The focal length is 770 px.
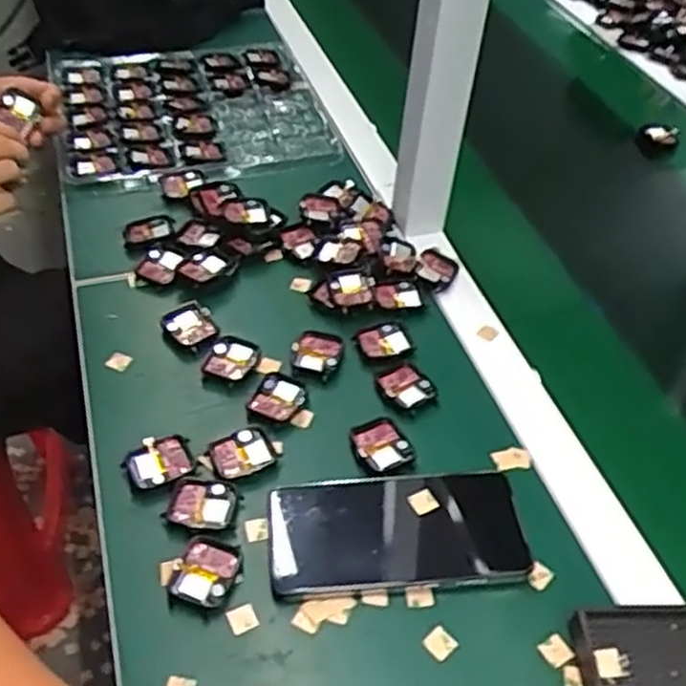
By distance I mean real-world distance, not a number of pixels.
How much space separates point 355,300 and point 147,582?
0.924 ft

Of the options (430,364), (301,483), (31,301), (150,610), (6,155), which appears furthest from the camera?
(31,301)

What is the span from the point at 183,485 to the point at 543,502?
24.7 centimetres

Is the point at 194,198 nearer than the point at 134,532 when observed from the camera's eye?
No

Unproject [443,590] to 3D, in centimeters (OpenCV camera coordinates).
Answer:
(6.2, 15.3, 47.9)

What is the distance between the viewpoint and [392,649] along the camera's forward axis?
0.46 meters

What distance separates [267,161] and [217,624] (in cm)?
49.9

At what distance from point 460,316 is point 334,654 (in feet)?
1.00

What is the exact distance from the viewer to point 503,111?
681mm

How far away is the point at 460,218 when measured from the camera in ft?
2.47

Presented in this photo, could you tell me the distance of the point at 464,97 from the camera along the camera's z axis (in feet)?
2.11

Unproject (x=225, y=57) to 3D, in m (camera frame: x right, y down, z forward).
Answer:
(-0.145, -0.354, 0.948)

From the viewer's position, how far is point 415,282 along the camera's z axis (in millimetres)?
676

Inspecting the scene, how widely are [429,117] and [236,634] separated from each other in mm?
432

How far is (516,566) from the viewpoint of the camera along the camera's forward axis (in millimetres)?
484

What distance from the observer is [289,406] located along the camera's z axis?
570 millimetres

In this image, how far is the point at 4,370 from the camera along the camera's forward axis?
0.78 metres

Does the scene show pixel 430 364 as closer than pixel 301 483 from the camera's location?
No

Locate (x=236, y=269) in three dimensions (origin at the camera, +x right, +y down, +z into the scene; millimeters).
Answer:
(-93, -64, 668)

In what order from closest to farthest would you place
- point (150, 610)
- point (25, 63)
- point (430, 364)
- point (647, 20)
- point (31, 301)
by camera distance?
point (150, 610) → point (430, 364) → point (31, 301) → point (25, 63) → point (647, 20)

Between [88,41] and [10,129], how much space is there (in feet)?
1.04

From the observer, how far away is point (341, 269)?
671mm

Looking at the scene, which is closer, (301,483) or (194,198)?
(301,483)
